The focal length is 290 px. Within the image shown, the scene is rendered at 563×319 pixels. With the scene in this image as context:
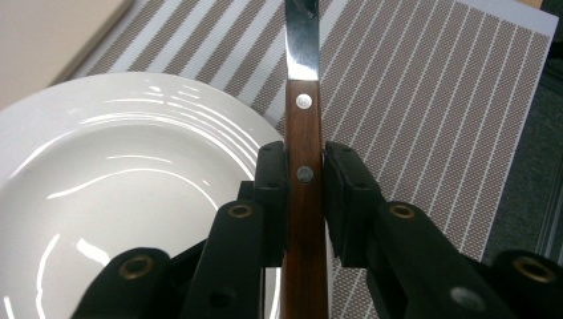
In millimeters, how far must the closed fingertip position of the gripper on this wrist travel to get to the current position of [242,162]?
56

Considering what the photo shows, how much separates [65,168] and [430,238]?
18.8 centimetres

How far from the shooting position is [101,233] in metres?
0.169

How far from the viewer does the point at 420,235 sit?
6.2 centimetres

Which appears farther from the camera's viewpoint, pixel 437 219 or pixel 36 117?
pixel 437 219

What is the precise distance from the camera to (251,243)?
0.201 feet

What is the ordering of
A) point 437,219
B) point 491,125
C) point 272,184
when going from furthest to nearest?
point 491,125 → point 437,219 → point 272,184

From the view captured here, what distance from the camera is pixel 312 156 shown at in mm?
96

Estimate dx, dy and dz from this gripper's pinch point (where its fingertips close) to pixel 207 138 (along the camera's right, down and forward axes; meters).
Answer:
(-0.050, -0.018, 0.051)

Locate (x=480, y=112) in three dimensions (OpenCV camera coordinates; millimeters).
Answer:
(146, -34, 210)

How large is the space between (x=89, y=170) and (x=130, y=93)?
0.053 m

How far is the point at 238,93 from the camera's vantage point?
7.98 inches

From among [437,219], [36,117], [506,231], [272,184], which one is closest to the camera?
[272,184]

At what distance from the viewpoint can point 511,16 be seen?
0.232 meters

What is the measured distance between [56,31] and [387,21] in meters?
0.246

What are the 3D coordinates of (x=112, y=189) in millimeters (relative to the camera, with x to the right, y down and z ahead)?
(-102, 18, 174)

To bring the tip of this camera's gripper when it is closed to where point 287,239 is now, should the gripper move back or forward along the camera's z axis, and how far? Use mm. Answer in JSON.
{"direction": "back", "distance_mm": 25}

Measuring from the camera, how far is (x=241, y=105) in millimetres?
162

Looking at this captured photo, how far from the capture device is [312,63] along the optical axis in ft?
0.323

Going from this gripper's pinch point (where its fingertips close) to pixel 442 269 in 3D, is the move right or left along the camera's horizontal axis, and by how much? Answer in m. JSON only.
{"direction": "right", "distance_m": 0.021}

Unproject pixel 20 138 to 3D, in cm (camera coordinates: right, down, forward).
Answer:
(-14.0, -1.1, 15.4)

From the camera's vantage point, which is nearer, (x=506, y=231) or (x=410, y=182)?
(x=410, y=182)

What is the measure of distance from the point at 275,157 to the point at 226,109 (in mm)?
79

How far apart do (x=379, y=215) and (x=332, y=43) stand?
0.179 meters

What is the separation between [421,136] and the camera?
0.666 feet

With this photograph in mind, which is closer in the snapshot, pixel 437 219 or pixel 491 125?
pixel 437 219

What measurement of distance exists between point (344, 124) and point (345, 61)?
0.162ft
